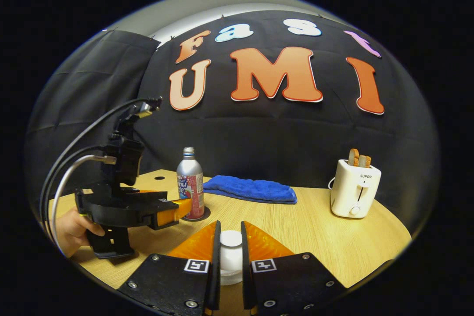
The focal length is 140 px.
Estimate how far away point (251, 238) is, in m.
0.110
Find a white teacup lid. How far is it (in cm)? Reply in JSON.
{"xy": [231, 239], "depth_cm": 11.3}
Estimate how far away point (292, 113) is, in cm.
45.1
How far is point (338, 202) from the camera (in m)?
0.281
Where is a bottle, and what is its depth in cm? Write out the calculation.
Position in the image: (190, 186)
Endpoints: (178, 185), (203, 181)
Span in pixels = √((203 - 178)² + (185 - 181)²) = 25 px
Real span ≈ 5.9 cm
Distance = focal length · real span / span in pixels = 140 · 5.9 / 25 = 33.0 cm
